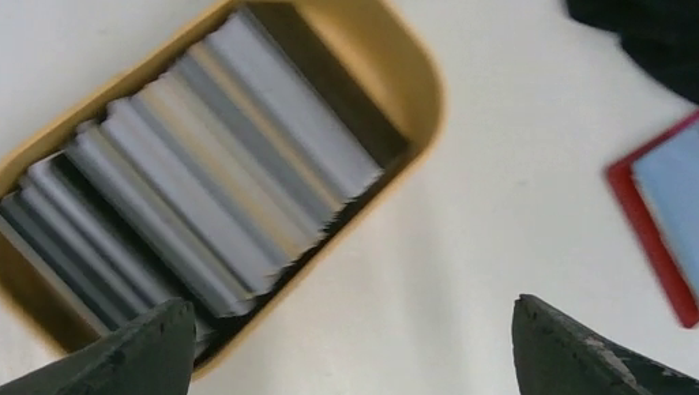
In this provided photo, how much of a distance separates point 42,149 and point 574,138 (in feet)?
0.86

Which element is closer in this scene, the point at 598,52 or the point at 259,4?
the point at 259,4

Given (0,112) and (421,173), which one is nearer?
(0,112)

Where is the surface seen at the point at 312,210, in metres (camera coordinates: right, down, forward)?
(-0.014, 0.005, 0.231)

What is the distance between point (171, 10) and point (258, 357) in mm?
160

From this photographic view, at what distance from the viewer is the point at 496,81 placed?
12.62 inches

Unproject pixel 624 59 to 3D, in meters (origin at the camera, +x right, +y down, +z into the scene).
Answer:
(0.164, -0.082, 0.353)

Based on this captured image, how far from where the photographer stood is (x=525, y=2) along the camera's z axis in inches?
13.32

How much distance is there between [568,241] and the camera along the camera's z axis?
31.4cm

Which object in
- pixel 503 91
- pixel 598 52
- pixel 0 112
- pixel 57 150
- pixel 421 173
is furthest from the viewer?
pixel 598 52

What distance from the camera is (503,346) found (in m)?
0.29

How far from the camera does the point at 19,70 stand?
0.811 ft

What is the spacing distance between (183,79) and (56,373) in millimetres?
151

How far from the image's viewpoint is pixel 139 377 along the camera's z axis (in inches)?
4.28

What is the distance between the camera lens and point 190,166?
220 mm

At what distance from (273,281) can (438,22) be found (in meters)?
0.17

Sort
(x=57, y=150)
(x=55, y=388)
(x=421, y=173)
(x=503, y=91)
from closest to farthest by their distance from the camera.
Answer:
(x=55, y=388) → (x=57, y=150) → (x=421, y=173) → (x=503, y=91)

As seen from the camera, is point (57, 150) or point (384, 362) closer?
point (57, 150)

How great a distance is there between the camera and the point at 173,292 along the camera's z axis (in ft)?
0.70

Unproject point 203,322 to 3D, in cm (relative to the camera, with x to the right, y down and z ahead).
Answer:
(-5.4, 4.6, 21.6)

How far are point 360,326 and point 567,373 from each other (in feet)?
0.55

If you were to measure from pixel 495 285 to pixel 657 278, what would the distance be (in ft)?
0.34

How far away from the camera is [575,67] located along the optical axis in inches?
13.38
